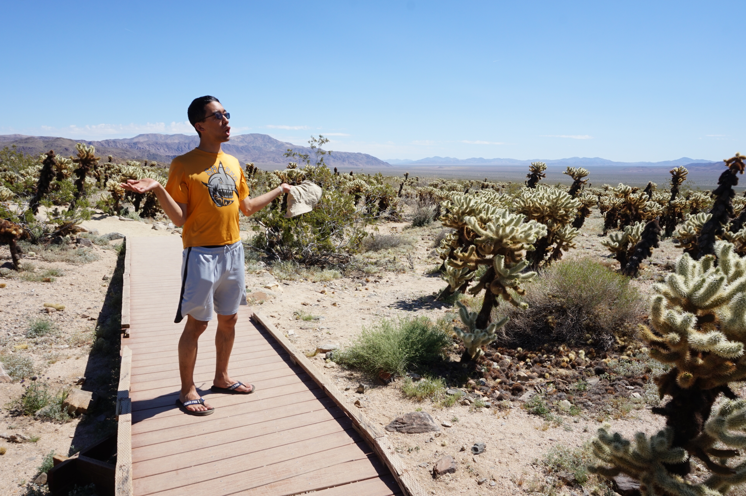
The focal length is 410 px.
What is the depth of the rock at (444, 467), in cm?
359.2
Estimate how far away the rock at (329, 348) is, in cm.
603.9
